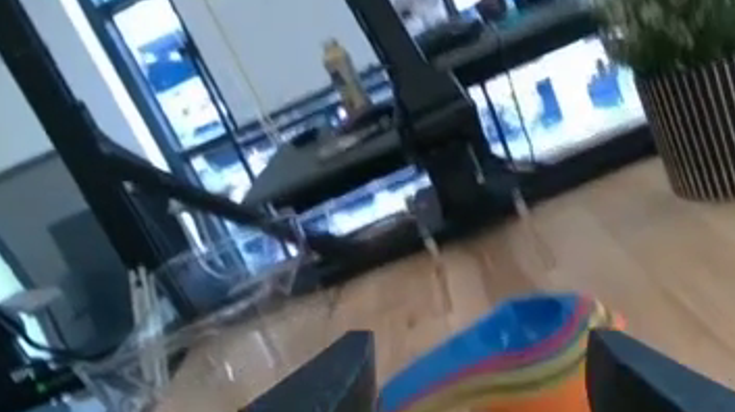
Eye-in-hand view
Measure point (x=552, y=196) to point (x=621, y=175), straight line.
a) 1 in
b) 3 in
b)
between point (x=361, y=103) and point (x=263, y=267) which is further from camera
a) point (x=263, y=267)
b) point (x=361, y=103)
b)
Say which is more distant from the camera: point (x=621, y=175) or point (x=584, y=19).
a) point (x=584, y=19)
b) point (x=621, y=175)
a)
How far apart are point (x=584, y=19) and point (x=361, y=103) in real space, point to point?
a) 43 in
b) 23 in
b)
Tell me the distance between the camera and point (x=367, y=5).
a) 14 in
b) 30 in
b)
Under 50 in from the camera, point (x=552, y=196)?
a) Yes
b) No
a)
Tell me how far it is between point (x=263, y=267) and point (x=367, y=5).
a) 28 in
b) 12 in
c) 18 in
d) 8 in
b)
